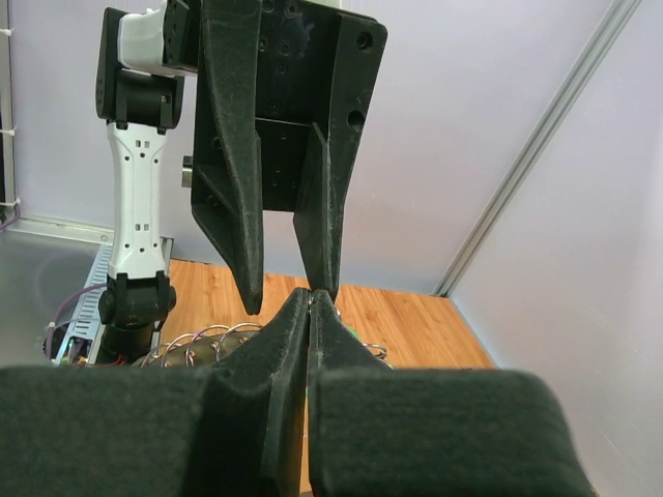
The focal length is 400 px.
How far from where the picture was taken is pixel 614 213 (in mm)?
745

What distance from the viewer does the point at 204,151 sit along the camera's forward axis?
0.18 meters

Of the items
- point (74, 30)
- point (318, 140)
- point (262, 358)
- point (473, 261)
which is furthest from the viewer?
point (473, 261)

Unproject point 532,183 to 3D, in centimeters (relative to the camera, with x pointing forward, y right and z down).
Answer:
(92.6, 47.3, -14.4)

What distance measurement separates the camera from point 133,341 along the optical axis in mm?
565

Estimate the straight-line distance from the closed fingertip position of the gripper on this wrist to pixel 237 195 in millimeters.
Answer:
49

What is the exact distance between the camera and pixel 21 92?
2.135ft

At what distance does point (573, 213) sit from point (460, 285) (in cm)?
35.1

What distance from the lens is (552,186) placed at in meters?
0.88

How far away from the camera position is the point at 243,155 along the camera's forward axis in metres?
0.16

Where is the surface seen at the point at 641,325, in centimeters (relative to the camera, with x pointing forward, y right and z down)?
(67.3, 52.9, 13.5)

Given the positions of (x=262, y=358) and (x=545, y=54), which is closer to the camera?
(x=262, y=358)

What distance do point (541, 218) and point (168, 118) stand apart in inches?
30.81

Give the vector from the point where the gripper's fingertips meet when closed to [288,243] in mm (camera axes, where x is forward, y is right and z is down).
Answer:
(788, -86, -24)

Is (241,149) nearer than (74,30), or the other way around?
(241,149)

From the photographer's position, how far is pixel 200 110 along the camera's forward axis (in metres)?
0.17

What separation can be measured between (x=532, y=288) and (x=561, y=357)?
0.514 feet

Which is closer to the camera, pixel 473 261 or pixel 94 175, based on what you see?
pixel 94 175

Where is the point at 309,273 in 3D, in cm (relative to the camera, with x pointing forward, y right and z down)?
(17.6, -0.8, 1.2)

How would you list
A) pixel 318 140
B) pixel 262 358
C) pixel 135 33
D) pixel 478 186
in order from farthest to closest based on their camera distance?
pixel 478 186 > pixel 135 33 > pixel 318 140 > pixel 262 358

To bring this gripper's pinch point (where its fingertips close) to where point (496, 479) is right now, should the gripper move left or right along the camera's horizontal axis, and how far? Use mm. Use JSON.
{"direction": "right", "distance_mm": 18}

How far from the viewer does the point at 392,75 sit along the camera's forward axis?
0.78 meters

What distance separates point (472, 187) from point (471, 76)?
0.867 ft

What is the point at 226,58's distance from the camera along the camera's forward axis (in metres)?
0.15

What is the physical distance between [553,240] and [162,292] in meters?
0.77

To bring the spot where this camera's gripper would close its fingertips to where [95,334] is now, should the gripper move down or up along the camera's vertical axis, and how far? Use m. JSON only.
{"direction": "down", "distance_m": 0.116}

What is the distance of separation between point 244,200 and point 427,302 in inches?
36.73
